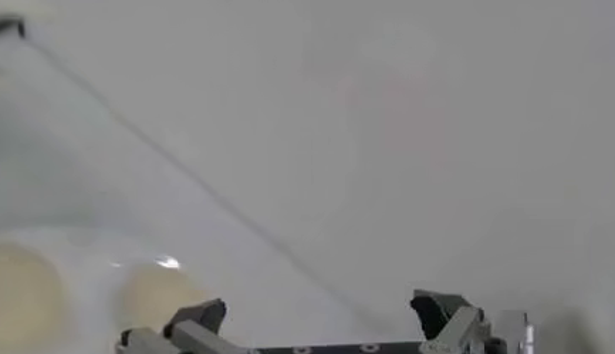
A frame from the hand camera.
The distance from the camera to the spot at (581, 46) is 20.8 inches.
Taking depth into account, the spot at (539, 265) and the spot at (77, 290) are 21.0 inches apart.
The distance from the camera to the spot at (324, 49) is 23.3 inches.
